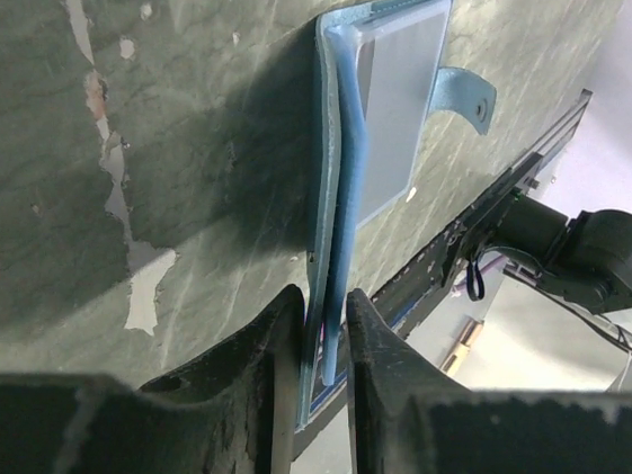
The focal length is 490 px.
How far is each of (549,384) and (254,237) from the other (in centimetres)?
101.0

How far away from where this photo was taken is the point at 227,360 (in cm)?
8.9

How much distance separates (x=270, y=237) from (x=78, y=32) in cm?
10.4

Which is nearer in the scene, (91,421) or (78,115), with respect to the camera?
(91,421)

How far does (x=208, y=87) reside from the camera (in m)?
0.128

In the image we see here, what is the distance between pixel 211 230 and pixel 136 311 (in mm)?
33

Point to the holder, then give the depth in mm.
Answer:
[398, 110], 202 mm

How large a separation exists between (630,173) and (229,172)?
26.71 inches

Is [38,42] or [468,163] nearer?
[38,42]

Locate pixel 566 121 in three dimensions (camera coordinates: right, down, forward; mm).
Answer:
(306, -142, 573)

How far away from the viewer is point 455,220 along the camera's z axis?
0.398 meters

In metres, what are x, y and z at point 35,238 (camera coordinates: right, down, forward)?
(-0.063, 0.000, 0.112)

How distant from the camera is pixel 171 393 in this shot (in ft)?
0.233

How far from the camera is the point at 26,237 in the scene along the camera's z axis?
11.0 centimetres

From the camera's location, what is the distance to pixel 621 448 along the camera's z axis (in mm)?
30

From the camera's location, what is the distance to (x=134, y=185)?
0.414 ft

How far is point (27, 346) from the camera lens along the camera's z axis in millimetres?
125

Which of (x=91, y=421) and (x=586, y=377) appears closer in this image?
(x=91, y=421)
